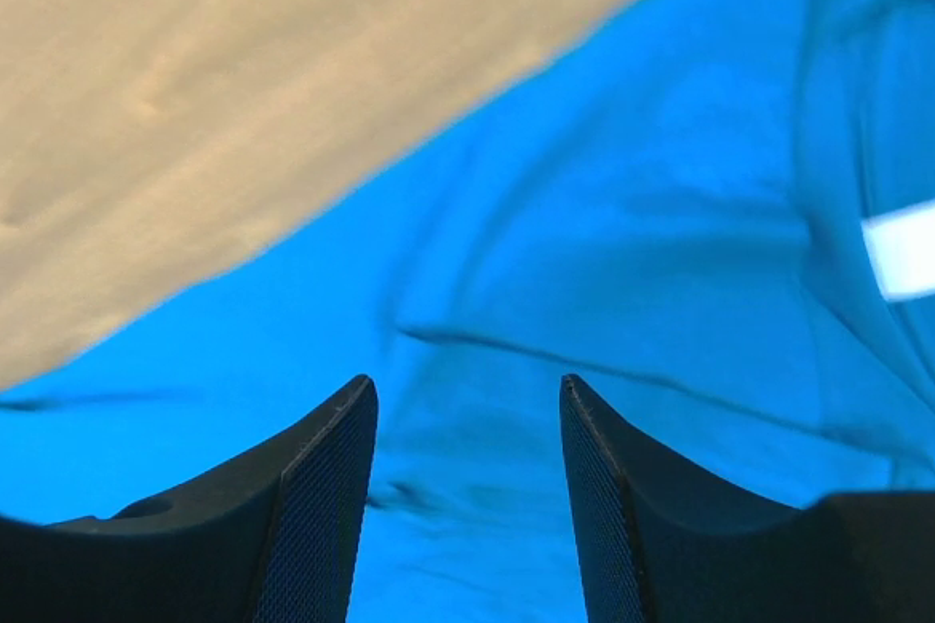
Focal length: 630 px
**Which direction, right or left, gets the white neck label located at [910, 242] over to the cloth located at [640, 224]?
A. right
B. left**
B

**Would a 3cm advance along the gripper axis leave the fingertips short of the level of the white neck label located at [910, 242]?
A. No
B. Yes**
B

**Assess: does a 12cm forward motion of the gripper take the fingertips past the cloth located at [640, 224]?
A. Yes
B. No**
A

